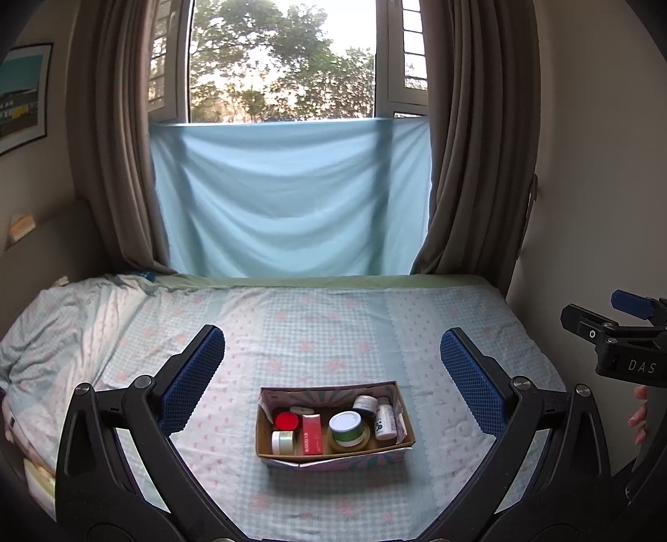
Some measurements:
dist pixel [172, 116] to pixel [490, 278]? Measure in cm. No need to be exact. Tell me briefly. Pixel [490, 278] lies at a distance from pixel [172, 116] of about 168 centimetres.
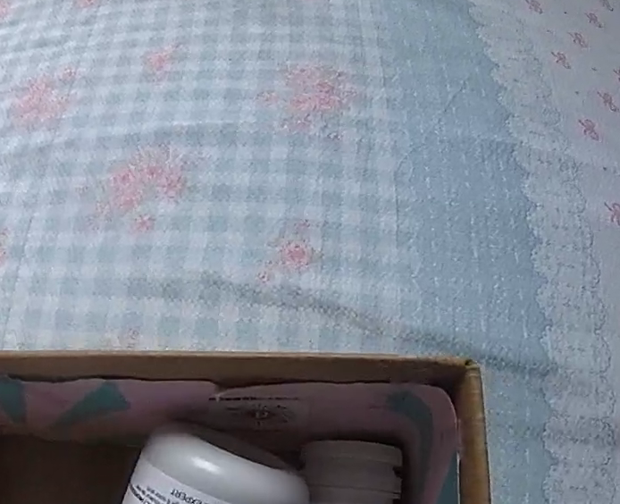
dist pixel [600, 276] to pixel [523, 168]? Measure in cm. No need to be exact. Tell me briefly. Pixel [523, 168] lies at a distance from pixel [600, 276] of about 7 centimetres.
